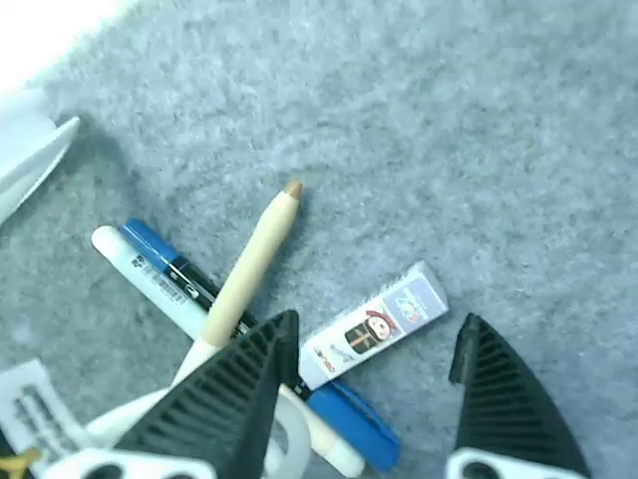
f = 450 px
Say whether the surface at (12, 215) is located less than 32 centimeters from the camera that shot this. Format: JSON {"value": true}
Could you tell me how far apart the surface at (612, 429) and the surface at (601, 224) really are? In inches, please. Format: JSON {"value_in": 2.9}
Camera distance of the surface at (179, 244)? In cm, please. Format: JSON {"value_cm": 18.5}
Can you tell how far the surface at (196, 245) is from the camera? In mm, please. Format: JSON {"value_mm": 183}
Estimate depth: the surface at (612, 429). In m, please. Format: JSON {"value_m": 0.156}
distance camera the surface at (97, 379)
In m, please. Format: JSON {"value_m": 0.210}
